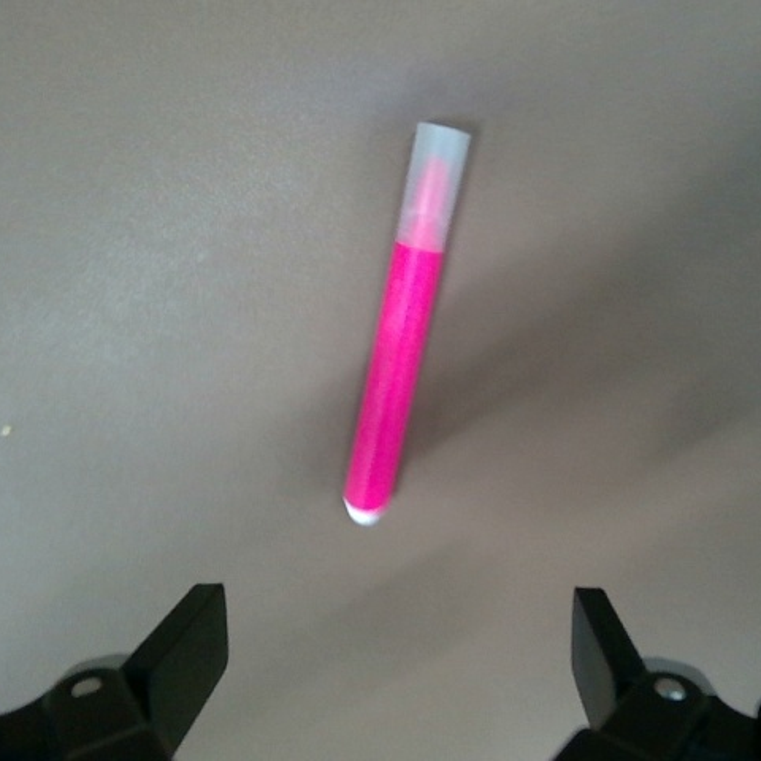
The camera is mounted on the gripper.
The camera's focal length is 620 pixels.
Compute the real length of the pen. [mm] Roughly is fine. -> 139 millimeters
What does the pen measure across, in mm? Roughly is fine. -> 16 millimeters
